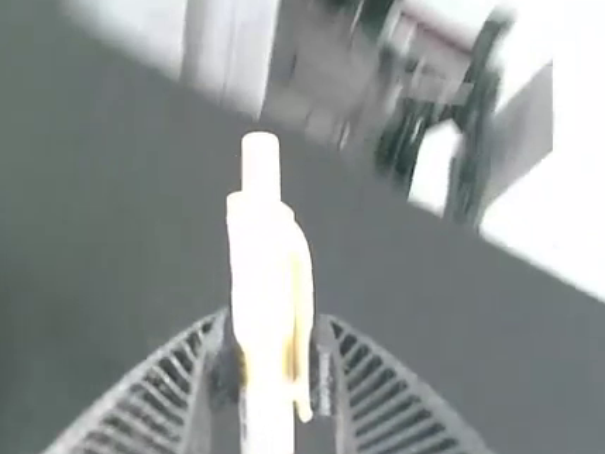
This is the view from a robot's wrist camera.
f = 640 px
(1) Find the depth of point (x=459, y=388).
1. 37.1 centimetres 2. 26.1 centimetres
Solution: 1.
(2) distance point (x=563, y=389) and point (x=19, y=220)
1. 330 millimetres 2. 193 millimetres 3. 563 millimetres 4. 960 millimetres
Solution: 1.
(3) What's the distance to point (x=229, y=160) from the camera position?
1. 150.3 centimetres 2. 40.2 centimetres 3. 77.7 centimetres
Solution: 2.
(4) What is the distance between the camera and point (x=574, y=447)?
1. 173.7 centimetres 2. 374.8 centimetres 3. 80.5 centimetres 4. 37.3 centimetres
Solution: 4.
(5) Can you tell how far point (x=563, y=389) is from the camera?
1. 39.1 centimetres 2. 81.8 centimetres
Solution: 1.
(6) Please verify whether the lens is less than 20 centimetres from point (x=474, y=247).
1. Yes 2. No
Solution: 2.
